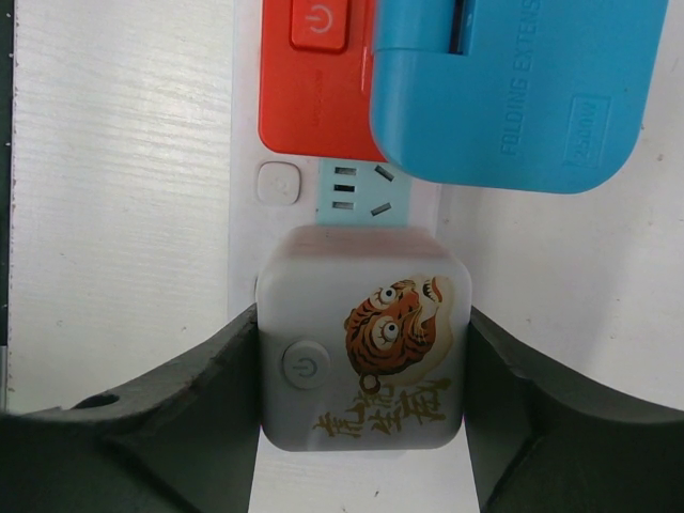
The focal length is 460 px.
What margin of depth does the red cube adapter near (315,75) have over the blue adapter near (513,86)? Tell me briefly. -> Close to 38 millimeters.
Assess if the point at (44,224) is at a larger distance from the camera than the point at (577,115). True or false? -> True
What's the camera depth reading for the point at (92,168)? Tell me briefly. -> Roughly 194 millimeters.
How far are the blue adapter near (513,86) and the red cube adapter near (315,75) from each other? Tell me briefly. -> approx 63 millimeters
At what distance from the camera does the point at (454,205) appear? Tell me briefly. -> About 196 millimeters.
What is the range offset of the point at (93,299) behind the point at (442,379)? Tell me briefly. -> That's about 89 millimeters.
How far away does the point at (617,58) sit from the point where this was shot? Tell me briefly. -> Close to 103 millimeters.
